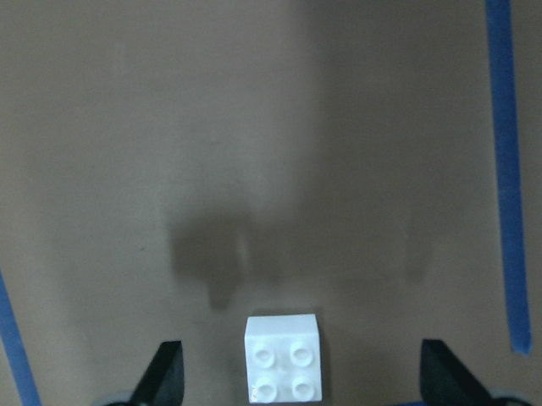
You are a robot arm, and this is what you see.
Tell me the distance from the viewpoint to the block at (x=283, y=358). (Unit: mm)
174
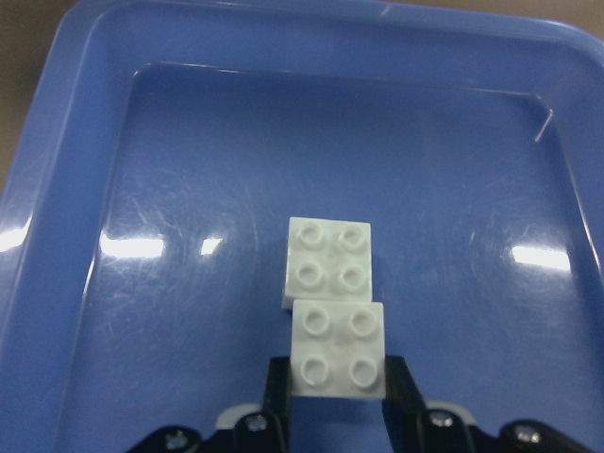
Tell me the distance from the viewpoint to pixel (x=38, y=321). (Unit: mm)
149
